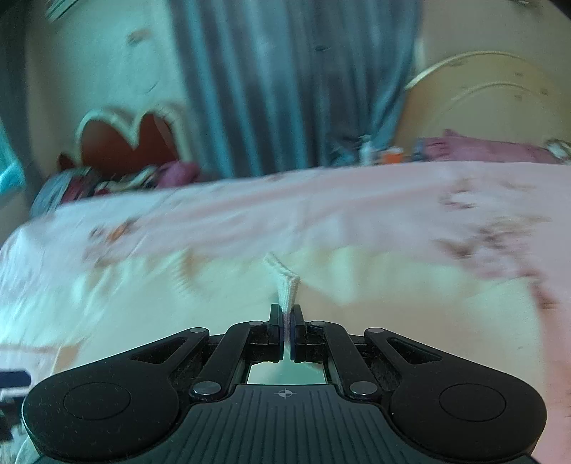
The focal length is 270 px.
The surface at (132,245) sits 14.7 in from the camera.
Relative to the camera, the surface at (72,311) sits at a depth of 10.9 in.
In this image, the depth of the surface at (511,227) is roughly 10.6 in.
The range from the camera to the surface at (288,181) is 17.7 in.
